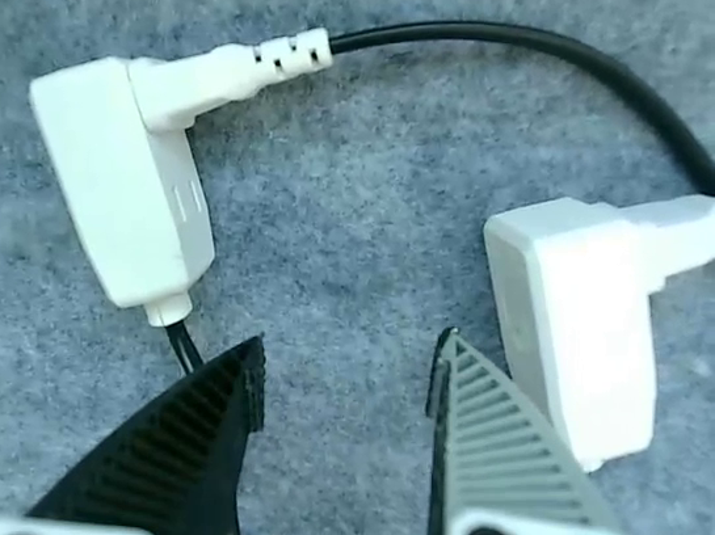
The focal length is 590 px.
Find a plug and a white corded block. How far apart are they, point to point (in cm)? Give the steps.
Plug: pixel (113, 116), depth ≈ 11.4 cm
White corded block: pixel (576, 266), depth ≈ 10.9 cm
Difference across the image ≈ 9.1 cm
Depth difference = 11.4 − 10.9 = 0.5 cm
Total distance = √(difference across the image² + depth difference²) = √(9.1² + 0.5²) = 9.1 cm
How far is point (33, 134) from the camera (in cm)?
14.8
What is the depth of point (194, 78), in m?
0.114
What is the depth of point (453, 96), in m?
0.128
